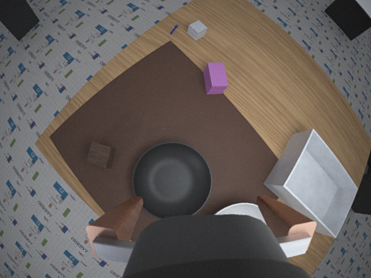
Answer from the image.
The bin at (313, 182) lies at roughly 48.7 cm from the camera.
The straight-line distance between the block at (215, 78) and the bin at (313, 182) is 43.0 cm.
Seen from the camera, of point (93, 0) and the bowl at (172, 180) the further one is point (93, 0).
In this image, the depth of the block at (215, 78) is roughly 43.4 cm.
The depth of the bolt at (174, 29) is 49.3 cm.
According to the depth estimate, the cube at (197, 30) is 46.8 cm from the camera.
